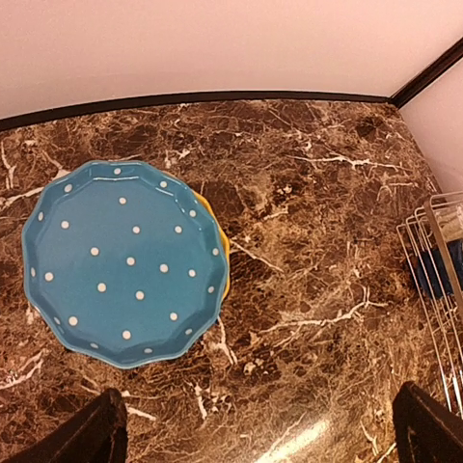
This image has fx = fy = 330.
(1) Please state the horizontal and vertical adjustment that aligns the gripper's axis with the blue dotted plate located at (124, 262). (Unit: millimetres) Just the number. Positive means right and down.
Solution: -121, 54
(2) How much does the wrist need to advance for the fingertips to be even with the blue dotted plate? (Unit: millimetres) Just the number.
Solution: 188
